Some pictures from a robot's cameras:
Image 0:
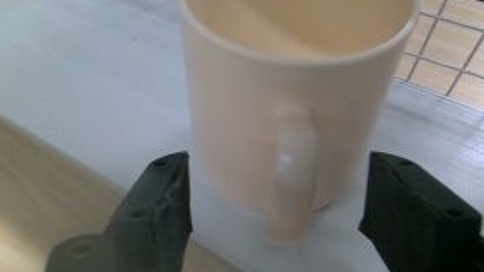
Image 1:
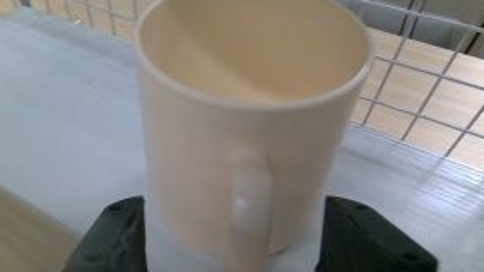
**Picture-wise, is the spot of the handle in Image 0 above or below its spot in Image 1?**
above

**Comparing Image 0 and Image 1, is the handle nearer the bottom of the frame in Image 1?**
yes

